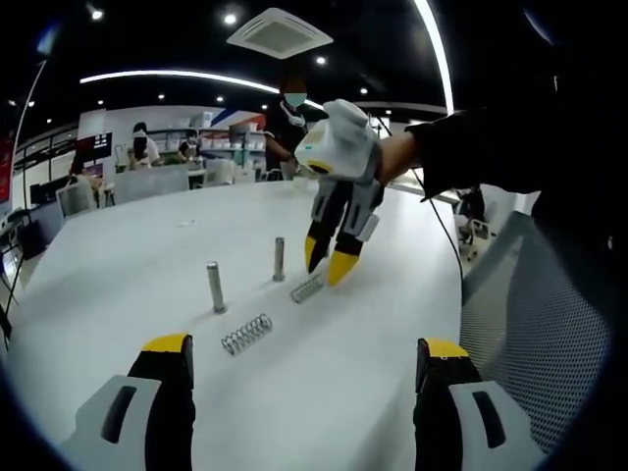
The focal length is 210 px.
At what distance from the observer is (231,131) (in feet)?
10.819

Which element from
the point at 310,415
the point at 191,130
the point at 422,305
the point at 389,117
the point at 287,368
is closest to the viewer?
the point at 310,415

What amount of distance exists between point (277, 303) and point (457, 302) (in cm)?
25.8

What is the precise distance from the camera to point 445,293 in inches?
10.44

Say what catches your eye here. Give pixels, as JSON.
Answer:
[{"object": "mesh chair", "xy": [549, 324]}]

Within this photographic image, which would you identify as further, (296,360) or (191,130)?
(191,130)

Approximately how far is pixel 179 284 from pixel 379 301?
0.264 meters

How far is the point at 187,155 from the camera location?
283.4 cm

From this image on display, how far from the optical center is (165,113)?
9.935 ft

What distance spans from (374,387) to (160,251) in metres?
0.388

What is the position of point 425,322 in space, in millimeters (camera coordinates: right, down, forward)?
(138, 94, 209)

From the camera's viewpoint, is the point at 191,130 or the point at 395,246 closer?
the point at 395,246

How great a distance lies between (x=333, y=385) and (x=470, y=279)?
320mm

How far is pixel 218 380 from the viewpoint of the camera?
12.7 cm

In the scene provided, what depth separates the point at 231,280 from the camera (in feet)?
0.865

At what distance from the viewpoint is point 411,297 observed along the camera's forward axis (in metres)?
0.256

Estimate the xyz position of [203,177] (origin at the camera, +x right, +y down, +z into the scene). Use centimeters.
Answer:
(-148.3, -93.1, 252.8)

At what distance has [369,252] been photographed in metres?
0.390
